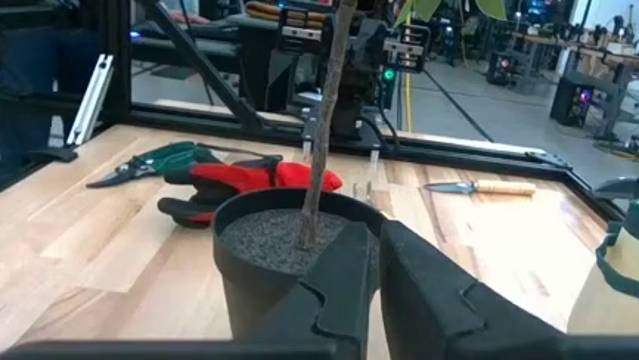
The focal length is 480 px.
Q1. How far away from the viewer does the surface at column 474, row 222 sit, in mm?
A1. Around 586 mm

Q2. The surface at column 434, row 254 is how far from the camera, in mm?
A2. Around 86 mm

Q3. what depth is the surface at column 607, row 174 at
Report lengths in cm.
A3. Around 363.1 cm

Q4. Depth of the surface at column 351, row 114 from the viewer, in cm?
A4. Around 75.1 cm

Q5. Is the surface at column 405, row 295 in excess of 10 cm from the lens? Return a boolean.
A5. False

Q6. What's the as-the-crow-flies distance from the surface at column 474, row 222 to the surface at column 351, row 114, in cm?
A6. Around 26.6 cm

